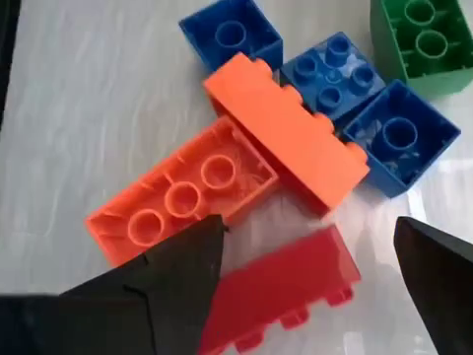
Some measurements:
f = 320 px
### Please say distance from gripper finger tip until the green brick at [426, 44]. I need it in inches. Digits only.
3.5

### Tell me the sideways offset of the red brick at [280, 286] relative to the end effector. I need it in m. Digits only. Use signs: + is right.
-0.010

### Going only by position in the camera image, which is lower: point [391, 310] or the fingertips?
point [391, 310]

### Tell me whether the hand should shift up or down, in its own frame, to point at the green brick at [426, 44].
up

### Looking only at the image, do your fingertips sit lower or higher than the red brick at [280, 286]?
higher

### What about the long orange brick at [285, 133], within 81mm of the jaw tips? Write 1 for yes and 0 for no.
1

